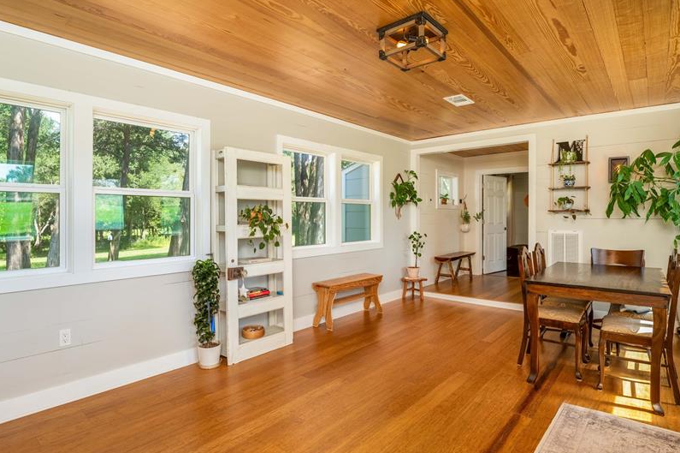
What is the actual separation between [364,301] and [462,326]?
4.34ft

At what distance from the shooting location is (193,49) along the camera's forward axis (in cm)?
290

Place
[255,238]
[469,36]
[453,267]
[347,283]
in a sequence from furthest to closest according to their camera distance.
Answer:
[453,267], [347,283], [255,238], [469,36]

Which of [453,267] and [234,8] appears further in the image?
[453,267]

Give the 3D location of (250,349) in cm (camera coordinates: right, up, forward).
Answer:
(-82, -112, 365)

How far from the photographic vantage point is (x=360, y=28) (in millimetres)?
2617

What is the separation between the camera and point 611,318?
321 cm

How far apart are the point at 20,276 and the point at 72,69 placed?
1.47 meters

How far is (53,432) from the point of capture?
239 centimetres

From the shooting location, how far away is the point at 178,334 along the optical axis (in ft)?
11.2

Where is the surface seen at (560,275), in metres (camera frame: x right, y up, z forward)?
(1.88, -0.41, 3.52)

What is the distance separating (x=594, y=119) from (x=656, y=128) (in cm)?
61

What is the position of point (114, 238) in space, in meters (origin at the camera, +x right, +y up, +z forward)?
(-1.77, -0.09, 3.08)

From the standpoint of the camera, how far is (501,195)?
8997mm

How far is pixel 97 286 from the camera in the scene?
2.91 meters

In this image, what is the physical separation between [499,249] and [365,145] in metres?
4.92

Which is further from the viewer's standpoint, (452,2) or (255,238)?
(255,238)

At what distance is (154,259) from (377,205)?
332 centimetres

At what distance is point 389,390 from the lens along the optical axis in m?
3.00

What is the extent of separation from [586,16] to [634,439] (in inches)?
99.2

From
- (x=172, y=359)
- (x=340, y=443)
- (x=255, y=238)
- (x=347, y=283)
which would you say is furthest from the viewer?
(x=347, y=283)

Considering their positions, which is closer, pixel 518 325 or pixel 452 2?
pixel 452 2

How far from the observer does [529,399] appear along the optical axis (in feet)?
9.34
